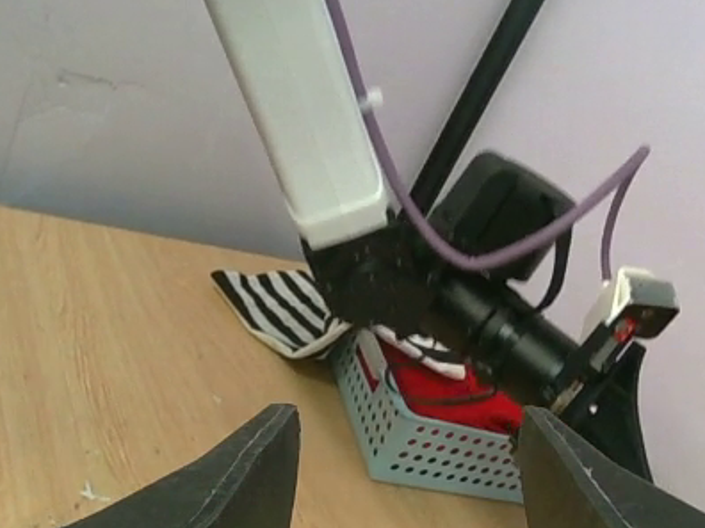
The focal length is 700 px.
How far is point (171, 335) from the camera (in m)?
0.661
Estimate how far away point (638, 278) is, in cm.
49.2
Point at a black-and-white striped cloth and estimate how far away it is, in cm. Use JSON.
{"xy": [280, 306], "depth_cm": 80.8}
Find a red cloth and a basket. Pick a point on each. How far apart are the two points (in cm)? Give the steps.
Red cloth: pixel (431, 395), depth: about 70.2 cm
Basket: pixel (412, 450), depth: about 61.2 cm
Offset in the image plane: about 4.4 cm
Depth offset = 70.2 - 61.2 = 9.0 cm
Total distance = sqrt(offset in the image plane^2 + depth offset^2) = sqrt(4.4^2 + 9.0^2) = 10.0 cm
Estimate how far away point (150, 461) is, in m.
0.511
